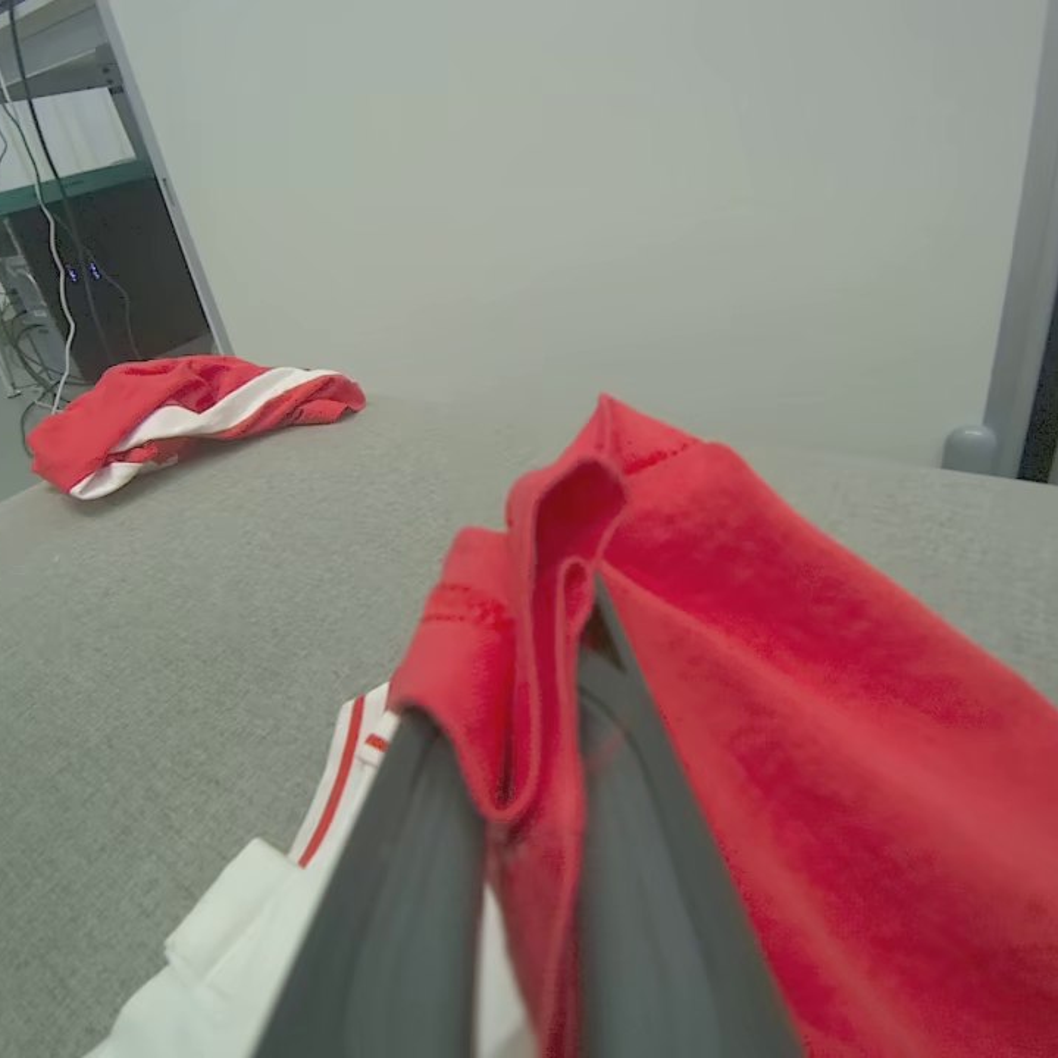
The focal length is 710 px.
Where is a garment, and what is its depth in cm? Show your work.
Pixel: (160, 401)
Edges: (34, 454), (300, 369)
Span in the image = sqrt((300 - 34)**2 + (454 - 369)**2) = 279 px
Physical span ~ 18.4 cm
Distance from the camera = focal length * physical span / span in the image = 710 * 18.4 / 279 = 46.8 cm
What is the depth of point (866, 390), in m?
0.629
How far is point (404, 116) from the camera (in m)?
0.717
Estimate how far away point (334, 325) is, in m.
0.930
